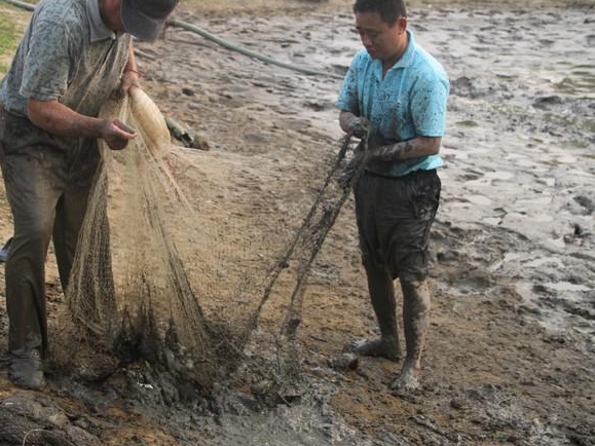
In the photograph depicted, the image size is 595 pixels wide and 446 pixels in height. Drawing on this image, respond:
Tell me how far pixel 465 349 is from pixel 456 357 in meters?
0.13

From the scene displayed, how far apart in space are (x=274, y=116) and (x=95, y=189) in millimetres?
6015

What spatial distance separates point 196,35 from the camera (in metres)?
13.9

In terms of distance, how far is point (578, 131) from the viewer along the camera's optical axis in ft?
34.1

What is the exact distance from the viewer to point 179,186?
5.00 m

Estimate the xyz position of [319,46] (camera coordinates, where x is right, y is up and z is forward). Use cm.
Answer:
(31, 253, 1422)

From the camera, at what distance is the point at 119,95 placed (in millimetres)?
4366

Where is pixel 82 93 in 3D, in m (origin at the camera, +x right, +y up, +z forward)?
(-0.92, 0.56, 4.17)

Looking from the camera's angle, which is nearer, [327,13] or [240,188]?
[240,188]

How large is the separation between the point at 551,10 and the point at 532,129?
26.7 ft

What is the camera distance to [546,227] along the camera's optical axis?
7.60m

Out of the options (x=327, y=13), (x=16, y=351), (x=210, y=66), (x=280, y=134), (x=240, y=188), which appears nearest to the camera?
(x=16, y=351)

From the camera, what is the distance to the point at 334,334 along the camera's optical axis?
566 centimetres

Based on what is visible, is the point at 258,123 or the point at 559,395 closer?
the point at 559,395

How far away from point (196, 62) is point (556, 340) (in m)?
7.51

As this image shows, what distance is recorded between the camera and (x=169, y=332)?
15.1 feet

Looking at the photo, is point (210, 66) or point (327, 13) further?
point (327, 13)

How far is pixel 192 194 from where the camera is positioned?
627cm

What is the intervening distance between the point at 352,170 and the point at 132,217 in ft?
3.75

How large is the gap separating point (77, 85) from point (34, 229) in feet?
2.07

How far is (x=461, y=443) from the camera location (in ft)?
15.3

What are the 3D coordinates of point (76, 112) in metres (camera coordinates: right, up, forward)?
(-0.94, 0.47, 4.15)

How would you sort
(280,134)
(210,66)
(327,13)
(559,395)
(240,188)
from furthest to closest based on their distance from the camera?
(327,13)
(210,66)
(280,134)
(240,188)
(559,395)
